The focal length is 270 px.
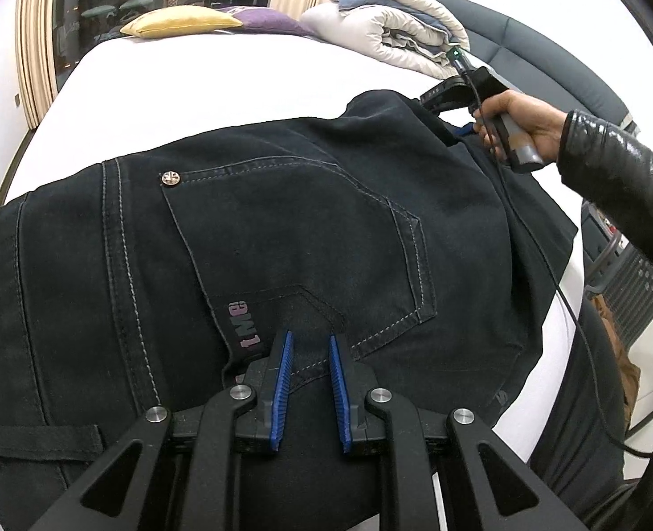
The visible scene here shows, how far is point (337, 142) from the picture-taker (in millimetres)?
204

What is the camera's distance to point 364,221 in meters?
0.16

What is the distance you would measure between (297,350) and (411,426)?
0.07 m

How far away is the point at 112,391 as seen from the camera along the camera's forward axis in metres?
0.07

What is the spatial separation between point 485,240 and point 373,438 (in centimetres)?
18.9

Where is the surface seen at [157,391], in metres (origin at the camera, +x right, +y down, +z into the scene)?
(-0.066, 0.050, 0.084)

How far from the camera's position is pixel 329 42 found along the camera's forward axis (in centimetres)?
95.8

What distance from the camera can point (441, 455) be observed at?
2.41 inches

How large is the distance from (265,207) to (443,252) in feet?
0.41

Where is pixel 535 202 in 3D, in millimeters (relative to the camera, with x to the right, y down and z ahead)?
(239, -73, 238)

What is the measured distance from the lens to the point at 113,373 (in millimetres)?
78

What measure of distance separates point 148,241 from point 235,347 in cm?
6.4

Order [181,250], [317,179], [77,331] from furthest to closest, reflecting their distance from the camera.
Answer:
1. [317,179]
2. [181,250]
3. [77,331]

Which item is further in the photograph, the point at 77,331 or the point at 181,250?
the point at 181,250

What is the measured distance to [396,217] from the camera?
177 millimetres

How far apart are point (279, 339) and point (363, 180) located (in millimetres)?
131

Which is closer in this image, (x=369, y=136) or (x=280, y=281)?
(x=280, y=281)

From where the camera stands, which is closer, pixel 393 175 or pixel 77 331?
pixel 77 331

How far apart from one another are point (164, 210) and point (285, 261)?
6.9 cm

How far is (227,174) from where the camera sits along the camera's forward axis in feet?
0.48

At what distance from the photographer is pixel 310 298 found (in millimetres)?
134

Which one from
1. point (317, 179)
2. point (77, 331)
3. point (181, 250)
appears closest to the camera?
point (77, 331)

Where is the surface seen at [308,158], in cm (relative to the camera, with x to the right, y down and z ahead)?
(-1.1, -7.1, 17.3)
